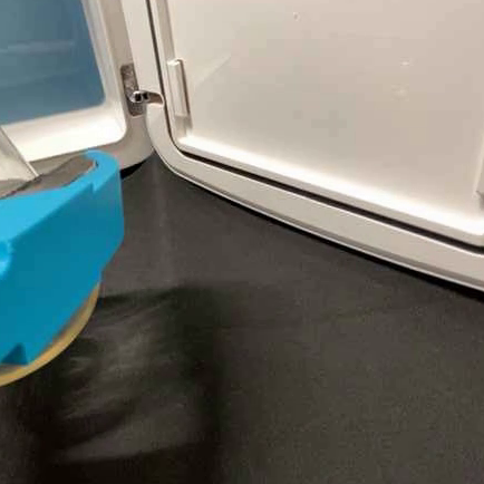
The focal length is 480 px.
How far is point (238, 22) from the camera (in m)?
0.246
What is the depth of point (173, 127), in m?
0.316
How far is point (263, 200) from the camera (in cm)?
28.5
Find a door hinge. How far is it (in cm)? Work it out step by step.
Location: (139, 98)
Opposite edges: (124, 66), (145, 105)
Size in the image = √((145 − 124)² + (105 − 66)²) = 44 px
True size ≈ 3.1 cm
Depth = focal length × true size ÷ size in the image = 480 × 3.1 ÷ 44 = 33.8 cm
